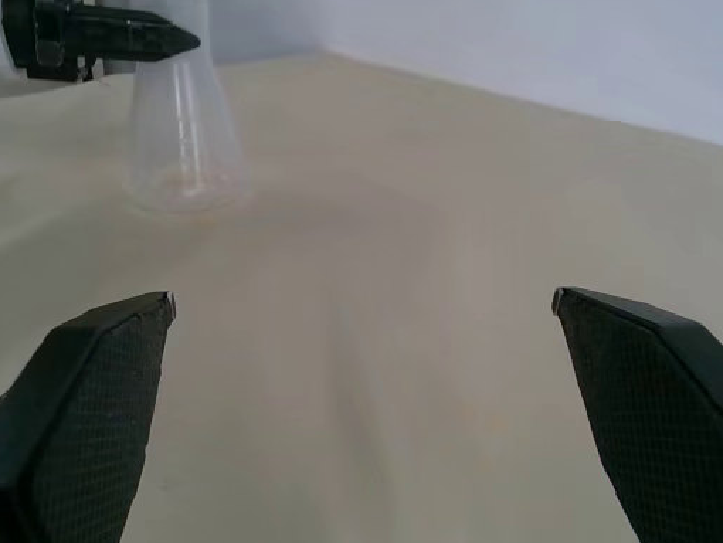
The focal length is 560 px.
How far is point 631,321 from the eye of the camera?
80 mm

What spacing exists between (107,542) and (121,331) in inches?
1.11

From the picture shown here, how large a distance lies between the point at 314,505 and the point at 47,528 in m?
0.158

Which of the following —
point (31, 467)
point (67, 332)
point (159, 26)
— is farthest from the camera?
point (159, 26)

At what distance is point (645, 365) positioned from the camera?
0.075 m

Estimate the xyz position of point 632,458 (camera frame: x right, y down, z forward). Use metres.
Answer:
(0.037, 0.026, 0.077)

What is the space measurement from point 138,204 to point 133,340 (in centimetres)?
35.5

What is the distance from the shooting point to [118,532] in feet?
0.256

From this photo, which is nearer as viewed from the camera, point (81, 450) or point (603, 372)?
point (81, 450)

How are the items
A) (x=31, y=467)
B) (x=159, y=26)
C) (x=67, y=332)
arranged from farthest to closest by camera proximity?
(x=159, y=26)
(x=67, y=332)
(x=31, y=467)

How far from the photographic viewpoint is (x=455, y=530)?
19.7 centimetres

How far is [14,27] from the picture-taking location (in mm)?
304

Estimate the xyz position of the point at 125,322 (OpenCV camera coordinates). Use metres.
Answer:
(-0.034, 0.007, 0.080)

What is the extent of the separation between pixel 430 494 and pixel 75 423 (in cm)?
17.4

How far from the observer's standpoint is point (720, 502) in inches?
2.47

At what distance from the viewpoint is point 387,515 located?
7.95 inches

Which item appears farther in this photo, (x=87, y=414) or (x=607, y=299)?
(x=607, y=299)

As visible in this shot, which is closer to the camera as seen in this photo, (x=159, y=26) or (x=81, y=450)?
(x=81, y=450)

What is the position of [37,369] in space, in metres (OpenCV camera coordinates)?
(-0.041, 0.012, 0.068)

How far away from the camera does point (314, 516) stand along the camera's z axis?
0.198 m

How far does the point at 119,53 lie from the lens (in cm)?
32.8

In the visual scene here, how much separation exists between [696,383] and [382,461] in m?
0.171
